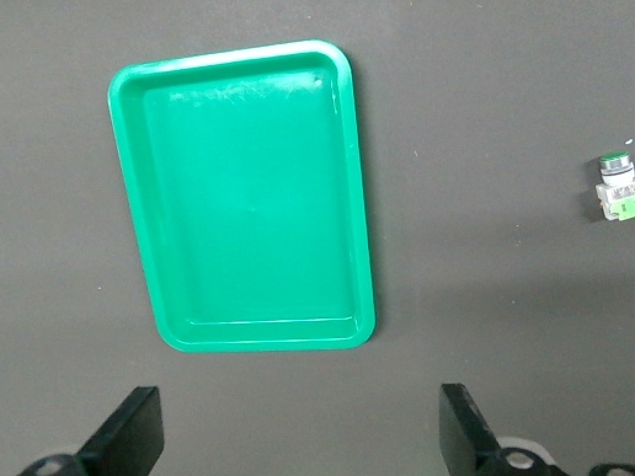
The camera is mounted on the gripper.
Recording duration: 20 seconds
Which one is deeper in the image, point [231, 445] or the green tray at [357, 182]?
point [231, 445]
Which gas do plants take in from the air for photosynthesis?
Plants take in carbon dioxide for photosynthesis.
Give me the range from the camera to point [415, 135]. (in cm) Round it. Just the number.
49
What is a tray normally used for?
It is used for holding or carrying things.
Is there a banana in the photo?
No, there isn't.
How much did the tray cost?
Can't tell from the photo.
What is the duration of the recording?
The recording lasts 20 seconds.
